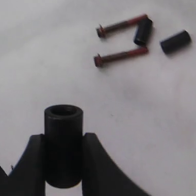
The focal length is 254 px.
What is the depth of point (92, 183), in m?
0.085
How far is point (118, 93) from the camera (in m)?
0.349
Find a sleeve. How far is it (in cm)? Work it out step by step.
Position in the image: (63, 121)
Opposite edges: (64, 104), (64, 187)
Size in the image = 187 − 104 = 83 px
Real size ≈ 3.7 cm
Distance from the camera = focal length × real size / size in the image = 254 × 3.7 / 83 = 11.3 cm
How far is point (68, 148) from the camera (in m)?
0.108
